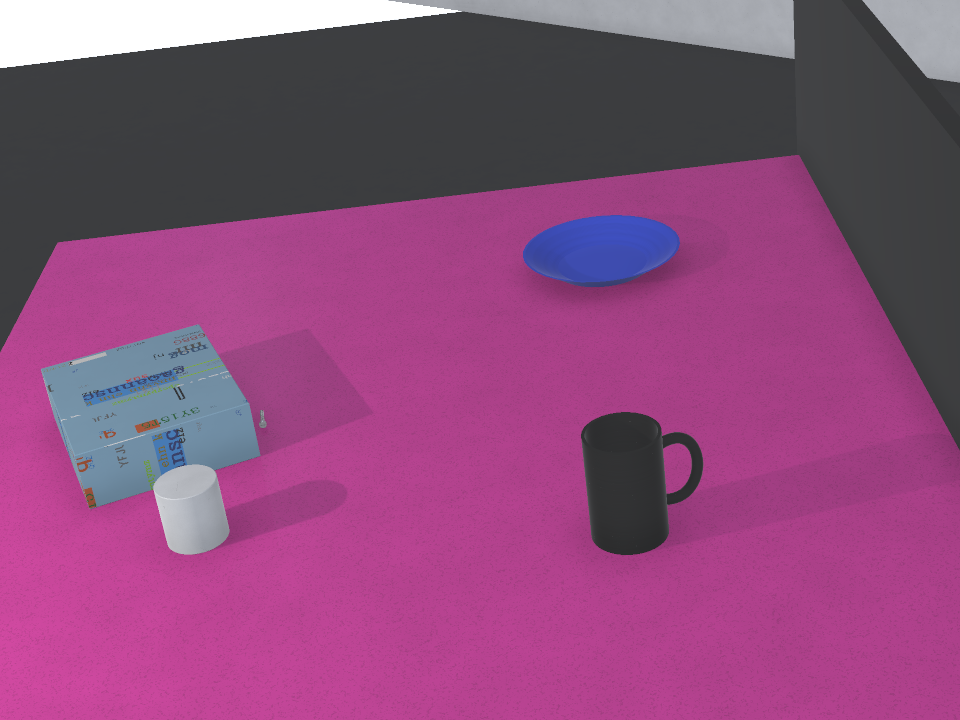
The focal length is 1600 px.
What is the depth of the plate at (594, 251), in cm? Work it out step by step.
Physical size ~ 18.0 cm
Edges: (524, 251), (677, 251)
Size in pixels = 677 - 524 = 153 px
Depth = focal length * physical size / size in pixels = 1600 * 18.0 / 153 = 188.2 cm
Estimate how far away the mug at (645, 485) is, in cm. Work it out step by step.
Physical size ~ 11.7 cm
Edges: (638, 413), (652, 549)
Size in pixels = sqrt((652 - 638)**2 + (549 - 413)**2) = 137 px
Depth = focal length * physical size / size in pixels = 1600 * 11.7 / 137 = 136.6 cm
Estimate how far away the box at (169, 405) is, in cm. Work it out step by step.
Physical size ~ 17.5 cm
Edges: (63, 439), (237, 385)
Size in pixels = sqrt((237 - 63)**2 + (439 - 385)**2) = 182 px
Depth = focal length * physical size / size in pixels = 1600 * 17.5 / 182 = 153.8 cm
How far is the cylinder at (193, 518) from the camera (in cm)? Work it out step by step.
Physical size ~ 8.1 cm
Edges: (181, 466), (202, 552)
Size in pixels = sqrt((202 - 181)**2 + (552 - 466)**2) = 89 px
Depth = focal length * physical size / size in pixels = 1600 * 8.1 / 89 = 145.6 cm
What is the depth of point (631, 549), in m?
1.361
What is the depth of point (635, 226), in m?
1.916
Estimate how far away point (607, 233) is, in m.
1.924
